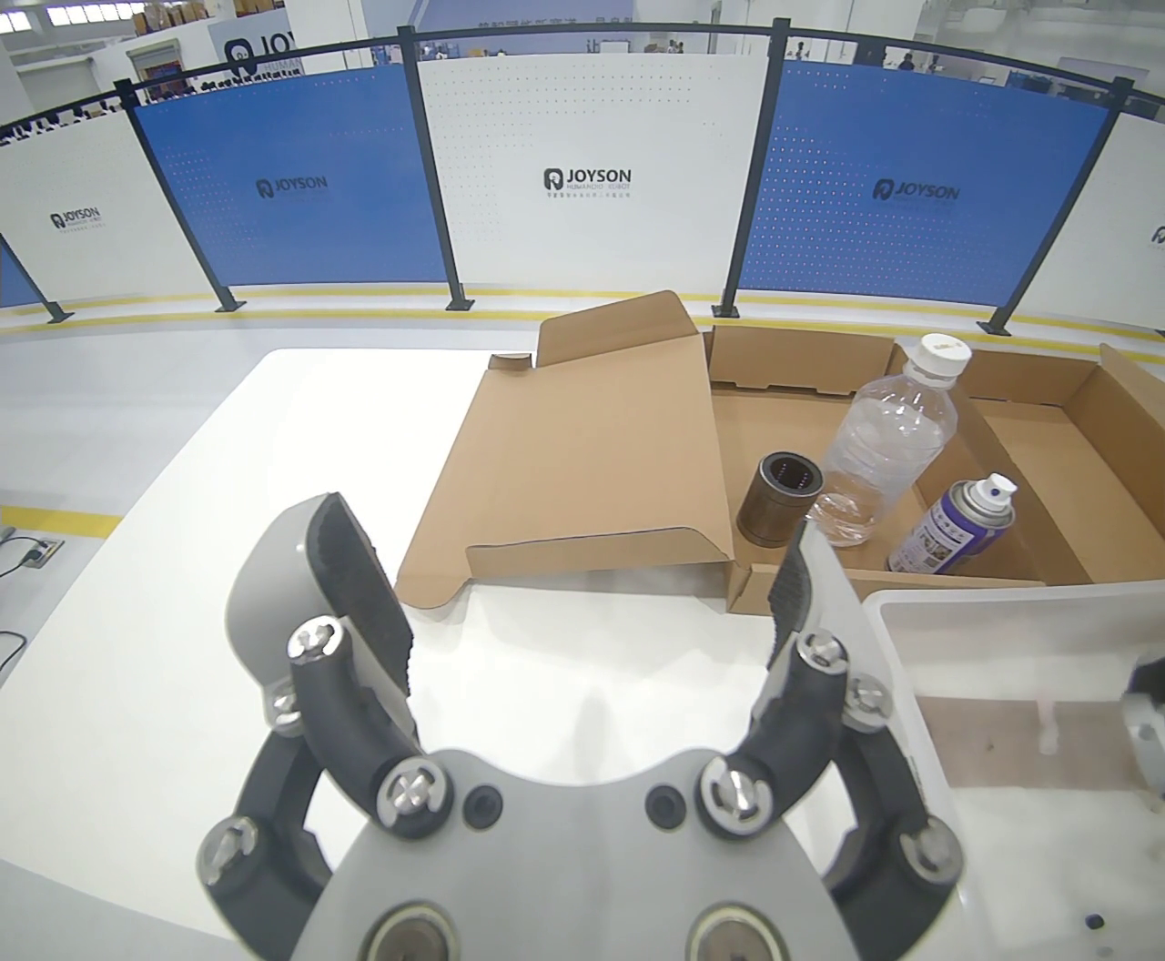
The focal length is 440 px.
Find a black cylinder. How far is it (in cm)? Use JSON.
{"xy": [777, 497], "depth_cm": 33.4}
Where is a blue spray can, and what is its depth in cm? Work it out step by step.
Pixel: (950, 526)
Edge pixels: (931, 506), (978, 553)
Size in the image = √((978 − 931)² + (553 − 506)²) = 66 px
Physical size ≈ 4.4 cm
Depth = focal length × physical size ÷ size in the image = 440 × 4.4 ÷ 66 = 29.3 cm
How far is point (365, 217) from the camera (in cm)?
220.9
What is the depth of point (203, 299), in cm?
268.3
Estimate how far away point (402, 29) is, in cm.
162.4
